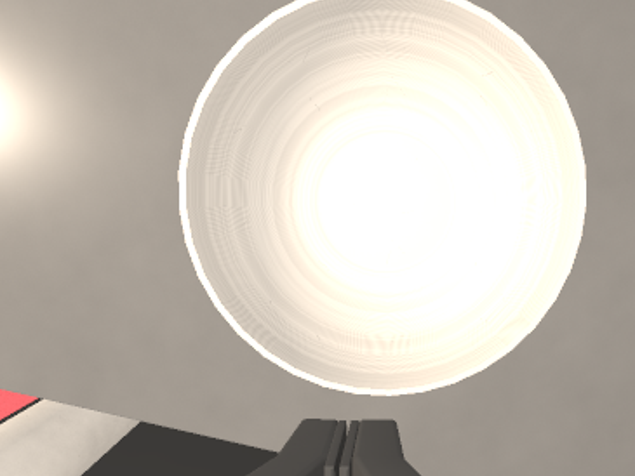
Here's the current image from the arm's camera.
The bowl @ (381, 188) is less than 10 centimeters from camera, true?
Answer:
Nope
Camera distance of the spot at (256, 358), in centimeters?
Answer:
27.5 centimeters.
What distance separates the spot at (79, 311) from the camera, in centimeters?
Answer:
28.7 centimeters.
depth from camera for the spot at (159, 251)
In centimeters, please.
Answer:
Approximately 27.7 centimeters.
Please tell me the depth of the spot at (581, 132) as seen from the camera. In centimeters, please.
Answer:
Looks like 23.8 centimeters.
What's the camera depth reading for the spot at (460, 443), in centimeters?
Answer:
Somewhere near 26.1 centimeters.
